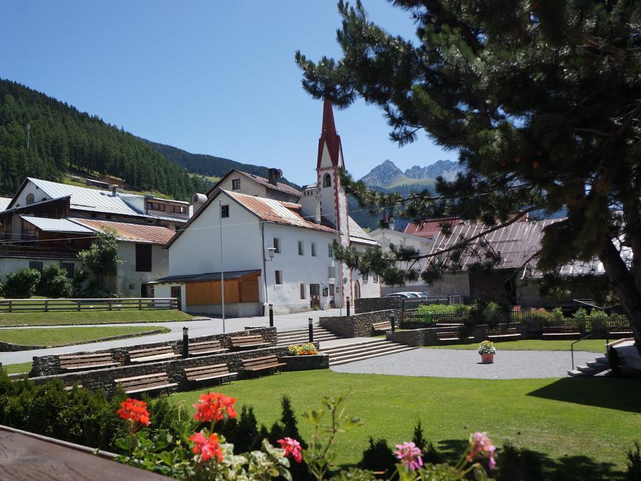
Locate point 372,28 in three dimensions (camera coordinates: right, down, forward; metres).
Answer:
(0.73, -2.95, 7.41)

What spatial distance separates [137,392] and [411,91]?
1174cm

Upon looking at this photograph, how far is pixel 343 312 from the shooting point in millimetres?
42180

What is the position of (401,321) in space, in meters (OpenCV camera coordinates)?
(4.82, 4.87, 31.84)

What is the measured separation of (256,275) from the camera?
127ft

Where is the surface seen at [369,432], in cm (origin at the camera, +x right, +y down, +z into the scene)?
(90, 353, 979)

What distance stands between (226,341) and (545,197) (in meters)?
17.3

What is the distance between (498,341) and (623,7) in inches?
953

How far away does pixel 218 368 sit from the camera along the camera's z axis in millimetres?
17550

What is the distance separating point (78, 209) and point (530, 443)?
174ft

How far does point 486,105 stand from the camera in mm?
6558

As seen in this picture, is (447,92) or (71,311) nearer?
(447,92)

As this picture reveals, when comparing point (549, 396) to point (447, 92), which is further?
point (549, 396)

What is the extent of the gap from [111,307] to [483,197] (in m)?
31.7

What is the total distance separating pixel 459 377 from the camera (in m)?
17.2

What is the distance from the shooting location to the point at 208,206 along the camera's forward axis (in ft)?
138

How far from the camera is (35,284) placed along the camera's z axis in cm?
3997

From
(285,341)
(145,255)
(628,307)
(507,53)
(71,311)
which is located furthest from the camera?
(145,255)

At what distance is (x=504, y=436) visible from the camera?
31.6 ft

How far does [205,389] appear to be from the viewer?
55.0ft

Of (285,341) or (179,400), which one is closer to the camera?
(179,400)

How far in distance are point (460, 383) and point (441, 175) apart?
9380 millimetres

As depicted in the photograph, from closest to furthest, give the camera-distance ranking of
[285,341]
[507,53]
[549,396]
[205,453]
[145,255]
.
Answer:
[205,453], [507,53], [549,396], [285,341], [145,255]
